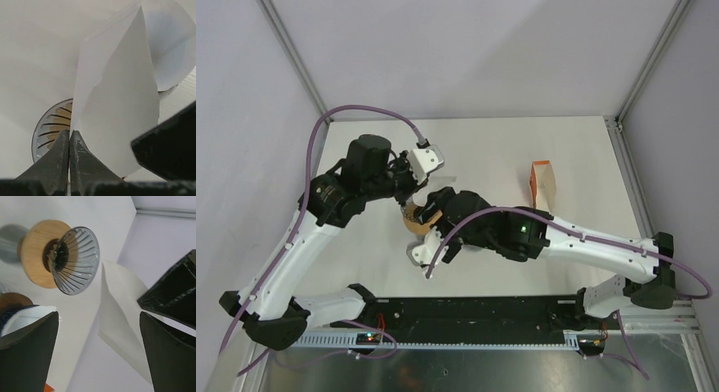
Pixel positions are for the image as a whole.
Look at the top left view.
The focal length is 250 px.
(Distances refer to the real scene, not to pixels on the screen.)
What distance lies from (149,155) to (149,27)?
23.6 cm

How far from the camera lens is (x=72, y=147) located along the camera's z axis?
0.111m

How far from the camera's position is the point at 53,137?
294 millimetres

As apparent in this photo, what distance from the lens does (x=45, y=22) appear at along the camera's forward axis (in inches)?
19.87

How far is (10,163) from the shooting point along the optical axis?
1.592 ft

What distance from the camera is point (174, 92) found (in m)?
0.447

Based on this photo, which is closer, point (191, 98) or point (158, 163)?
point (158, 163)

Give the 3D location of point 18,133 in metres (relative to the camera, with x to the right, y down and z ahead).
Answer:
(-0.161, 0.072, 0.489)

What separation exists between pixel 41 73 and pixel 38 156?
0.818 feet

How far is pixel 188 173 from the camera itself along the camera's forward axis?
0.108 m

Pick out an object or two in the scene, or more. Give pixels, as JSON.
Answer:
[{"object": "coffee filter", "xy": [122, 109]}]

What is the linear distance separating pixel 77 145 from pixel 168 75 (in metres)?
0.211

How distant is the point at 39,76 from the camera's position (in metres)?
0.494

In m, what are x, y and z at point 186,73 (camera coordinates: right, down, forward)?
(0.093, -0.026, 0.276)

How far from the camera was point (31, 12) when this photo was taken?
1.684 feet

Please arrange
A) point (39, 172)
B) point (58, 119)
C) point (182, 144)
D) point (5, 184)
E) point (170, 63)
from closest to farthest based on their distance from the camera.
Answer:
point (5, 184)
point (39, 172)
point (182, 144)
point (58, 119)
point (170, 63)

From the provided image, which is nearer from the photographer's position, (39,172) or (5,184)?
(5,184)
